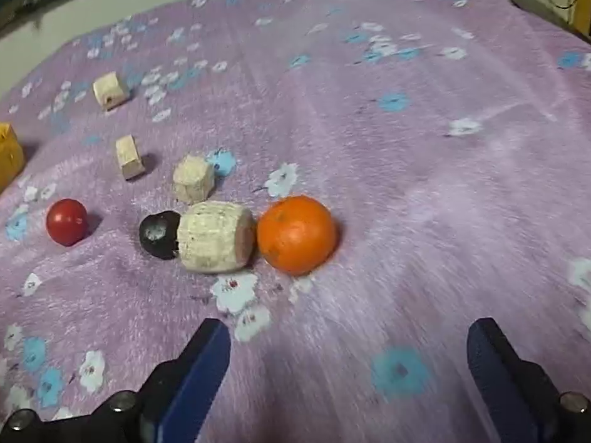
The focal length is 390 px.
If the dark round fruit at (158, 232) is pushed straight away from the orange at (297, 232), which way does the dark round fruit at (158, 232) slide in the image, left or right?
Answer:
Left
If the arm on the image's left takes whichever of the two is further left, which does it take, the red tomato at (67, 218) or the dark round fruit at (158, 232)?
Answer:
The red tomato
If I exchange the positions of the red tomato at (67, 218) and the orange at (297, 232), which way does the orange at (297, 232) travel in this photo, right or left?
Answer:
Left
